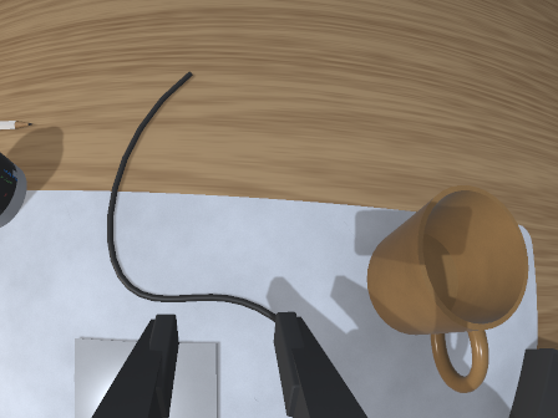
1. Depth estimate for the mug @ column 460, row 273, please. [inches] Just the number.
9
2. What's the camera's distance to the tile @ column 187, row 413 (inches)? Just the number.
7
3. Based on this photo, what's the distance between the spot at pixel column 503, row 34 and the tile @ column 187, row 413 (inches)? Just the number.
21
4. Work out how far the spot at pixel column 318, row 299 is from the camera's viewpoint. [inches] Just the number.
9
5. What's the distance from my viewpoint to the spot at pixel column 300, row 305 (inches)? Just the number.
9
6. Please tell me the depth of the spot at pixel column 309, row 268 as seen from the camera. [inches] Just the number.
9
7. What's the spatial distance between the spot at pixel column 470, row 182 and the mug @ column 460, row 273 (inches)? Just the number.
3
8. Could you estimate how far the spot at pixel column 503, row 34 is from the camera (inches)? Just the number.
14
